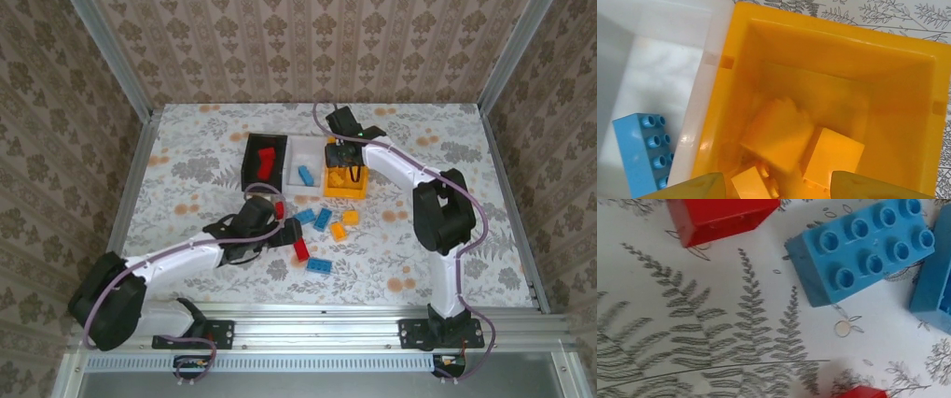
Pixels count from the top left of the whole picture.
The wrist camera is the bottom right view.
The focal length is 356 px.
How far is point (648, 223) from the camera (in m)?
0.134
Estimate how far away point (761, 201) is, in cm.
12.1
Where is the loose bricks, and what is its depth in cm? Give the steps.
Location: (862, 247)
Endpoints: (848, 215), (878, 281)
Size in the image = sqrt((878 - 848)**2 + (281 - 215)**2) = 72 px
Physical size ~ 3.1 cm
Distance = focal length * physical size / size in the image = 356 * 3.1 / 72 = 15.3 cm
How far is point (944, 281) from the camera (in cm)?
16.6
